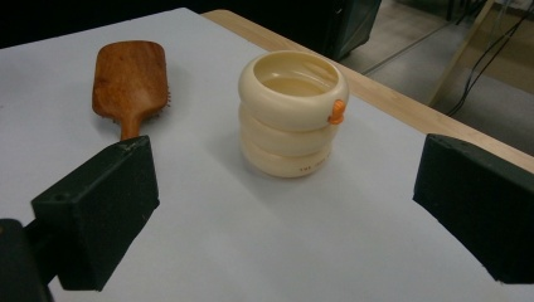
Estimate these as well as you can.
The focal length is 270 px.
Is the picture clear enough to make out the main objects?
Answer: Yes, the main objects are easy to make out, though the image is a little soft.
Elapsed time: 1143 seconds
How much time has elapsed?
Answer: 1143 seconds have elapsed.
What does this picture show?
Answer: It shows a wooden hairbrush and a cream ribbed cup on a white surface, with dark gripper fingers at the left and right.
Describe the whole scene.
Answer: A brown wooden hairbrush and a cream, ring-shaped cup with a small orange detail sit on a white tabletop with a light wood edge. Two dark gripper fingers reach in from the left and right sides. Behind the table there is a grey floor, with some dark cables on the right.
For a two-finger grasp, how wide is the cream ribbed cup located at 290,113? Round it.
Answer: ~10 centimetres.
